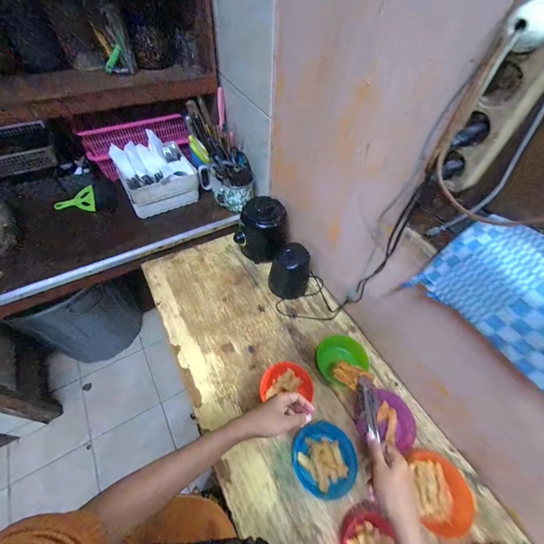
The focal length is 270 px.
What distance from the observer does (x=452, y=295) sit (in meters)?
0.402

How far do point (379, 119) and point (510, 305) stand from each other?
0.331 meters

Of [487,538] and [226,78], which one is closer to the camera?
[487,538]

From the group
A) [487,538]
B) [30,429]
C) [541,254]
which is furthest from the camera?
[30,429]

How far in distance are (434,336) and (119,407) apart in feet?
4.463

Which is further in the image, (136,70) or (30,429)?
(30,429)

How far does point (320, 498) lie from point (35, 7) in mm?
1171

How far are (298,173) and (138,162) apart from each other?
0.557 meters

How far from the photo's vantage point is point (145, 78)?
2.804 ft

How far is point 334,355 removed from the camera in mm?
650

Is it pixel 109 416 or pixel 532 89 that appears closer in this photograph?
pixel 532 89

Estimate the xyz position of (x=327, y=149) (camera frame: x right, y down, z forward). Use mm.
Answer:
(117, -258, 573)

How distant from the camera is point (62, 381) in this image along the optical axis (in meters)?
1.281

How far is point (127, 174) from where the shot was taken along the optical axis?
0.873 meters

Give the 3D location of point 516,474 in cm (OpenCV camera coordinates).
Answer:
(42.2, 35.0, 46.8)

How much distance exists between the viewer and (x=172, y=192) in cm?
88.6

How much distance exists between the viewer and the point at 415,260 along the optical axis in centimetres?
47.3

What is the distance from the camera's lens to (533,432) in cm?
39.7

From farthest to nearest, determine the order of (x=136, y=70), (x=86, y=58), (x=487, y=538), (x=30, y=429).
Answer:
(x=30, y=429) > (x=136, y=70) > (x=86, y=58) > (x=487, y=538)

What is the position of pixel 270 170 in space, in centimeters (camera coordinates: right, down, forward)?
(-0.5, -30.3, 80.5)

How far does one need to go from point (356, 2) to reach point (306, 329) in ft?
2.068

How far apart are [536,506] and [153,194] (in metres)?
1.114

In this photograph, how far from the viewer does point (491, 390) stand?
0.437 m
